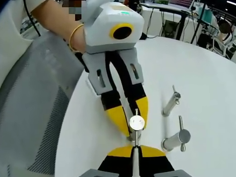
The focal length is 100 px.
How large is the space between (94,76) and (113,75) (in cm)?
13.8

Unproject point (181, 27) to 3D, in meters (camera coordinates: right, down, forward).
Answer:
(0.456, -0.496, 0.582)

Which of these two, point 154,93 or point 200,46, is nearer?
point 154,93

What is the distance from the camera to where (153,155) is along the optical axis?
7.4cm

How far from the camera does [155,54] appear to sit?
329 mm

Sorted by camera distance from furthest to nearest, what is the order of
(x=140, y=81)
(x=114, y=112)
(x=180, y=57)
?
(x=180, y=57)
(x=140, y=81)
(x=114, y=112)

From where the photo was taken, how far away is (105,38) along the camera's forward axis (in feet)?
0.343

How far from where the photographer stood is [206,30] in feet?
3.935

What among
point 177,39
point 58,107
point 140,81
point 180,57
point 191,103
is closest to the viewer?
point 140,81

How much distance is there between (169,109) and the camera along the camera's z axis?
0.166m

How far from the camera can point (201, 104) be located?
193 millimetres

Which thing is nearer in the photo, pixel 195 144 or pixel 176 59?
pixel 195 144

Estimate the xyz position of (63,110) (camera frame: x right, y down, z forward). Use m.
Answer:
(-0.140, 0.052, 0.234)

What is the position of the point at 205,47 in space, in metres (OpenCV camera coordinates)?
(1.731, -0.929, 1.459)

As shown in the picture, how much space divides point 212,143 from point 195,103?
110 millimetres

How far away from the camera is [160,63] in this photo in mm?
296

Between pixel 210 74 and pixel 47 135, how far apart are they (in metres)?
0.530

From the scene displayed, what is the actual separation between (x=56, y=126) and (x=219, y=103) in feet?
1.452

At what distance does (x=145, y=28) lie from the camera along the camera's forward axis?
1.750 metres

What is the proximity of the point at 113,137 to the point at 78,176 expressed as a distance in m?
0.101

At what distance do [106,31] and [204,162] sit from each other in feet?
0.870

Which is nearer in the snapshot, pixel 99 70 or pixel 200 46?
pixel 99 70

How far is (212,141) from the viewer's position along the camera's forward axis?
0.129 m
